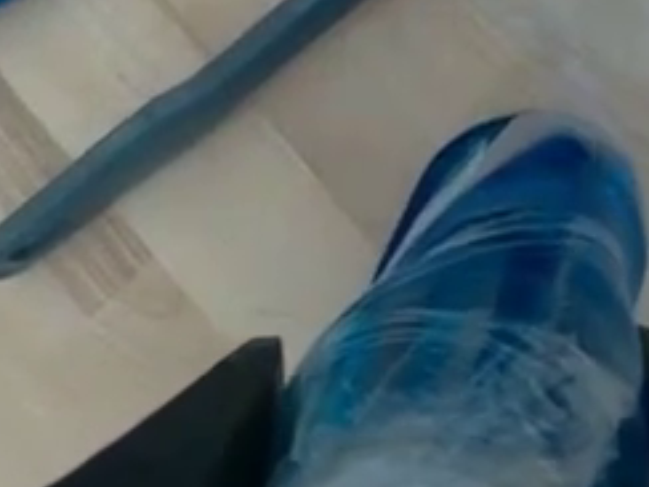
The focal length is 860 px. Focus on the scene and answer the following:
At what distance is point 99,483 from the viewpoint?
6.8 cm

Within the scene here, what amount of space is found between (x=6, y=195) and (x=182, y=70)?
0.061m

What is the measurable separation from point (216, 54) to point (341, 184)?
43 mm

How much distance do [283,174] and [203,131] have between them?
22 millimetres

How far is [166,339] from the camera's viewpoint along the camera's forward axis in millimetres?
227

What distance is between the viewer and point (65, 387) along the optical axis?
0.783ft

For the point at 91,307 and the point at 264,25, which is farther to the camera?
the point at 91,307

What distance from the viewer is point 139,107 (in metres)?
0.215

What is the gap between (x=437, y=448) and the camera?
0.228ft

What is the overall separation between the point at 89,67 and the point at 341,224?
0.075 m

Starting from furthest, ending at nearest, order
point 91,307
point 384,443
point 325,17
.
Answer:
point 91,307, point 325,17, point 384,443

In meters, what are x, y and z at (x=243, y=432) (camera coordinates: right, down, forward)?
(-0.007, 0.017, 0.079)

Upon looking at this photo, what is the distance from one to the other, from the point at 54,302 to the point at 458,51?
0.125 meters

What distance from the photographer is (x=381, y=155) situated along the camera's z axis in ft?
0.660

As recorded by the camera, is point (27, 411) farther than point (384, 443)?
Yes

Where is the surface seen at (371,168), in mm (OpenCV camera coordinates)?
(11, -18, 203)

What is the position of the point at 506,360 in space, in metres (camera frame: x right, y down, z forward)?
(0.017, 0.011, 0.078)

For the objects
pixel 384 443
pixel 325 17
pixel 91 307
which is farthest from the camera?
pixel 91 307

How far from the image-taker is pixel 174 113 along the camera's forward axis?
0.199m

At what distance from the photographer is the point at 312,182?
207 mm

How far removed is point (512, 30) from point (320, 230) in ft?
0.212

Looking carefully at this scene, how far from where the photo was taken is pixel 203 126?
0.205m

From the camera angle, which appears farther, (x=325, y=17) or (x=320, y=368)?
(x=325, y=17)
